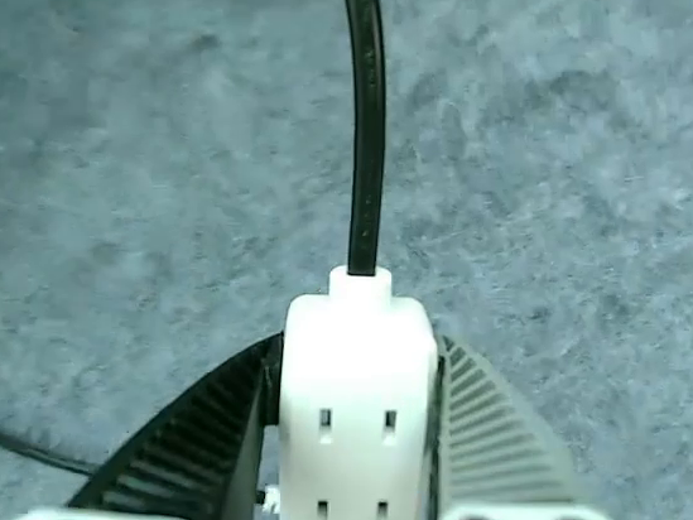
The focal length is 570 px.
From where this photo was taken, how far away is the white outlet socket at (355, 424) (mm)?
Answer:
111
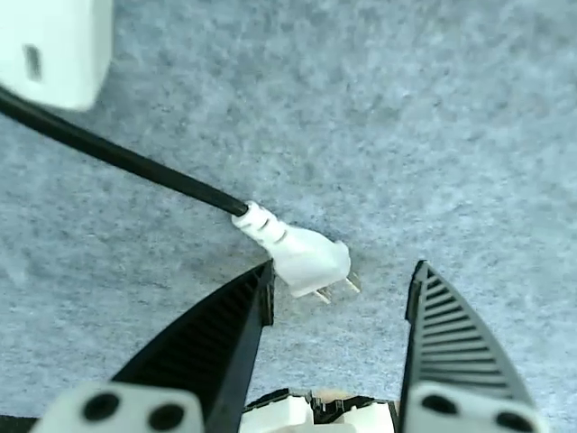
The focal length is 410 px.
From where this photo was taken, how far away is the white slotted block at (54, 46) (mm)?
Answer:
65
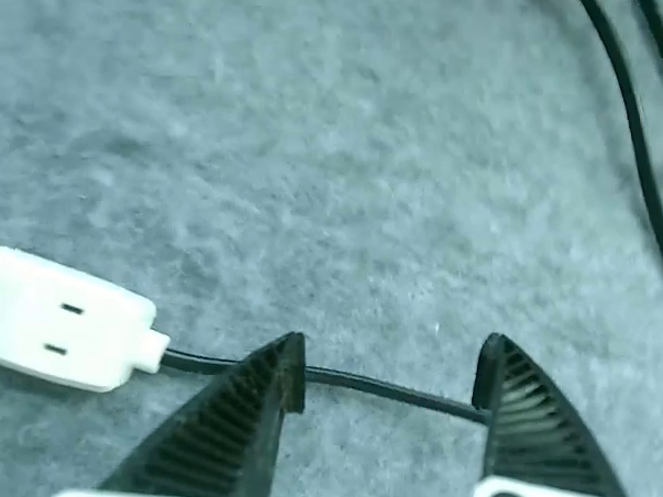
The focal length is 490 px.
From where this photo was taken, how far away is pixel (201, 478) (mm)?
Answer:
82
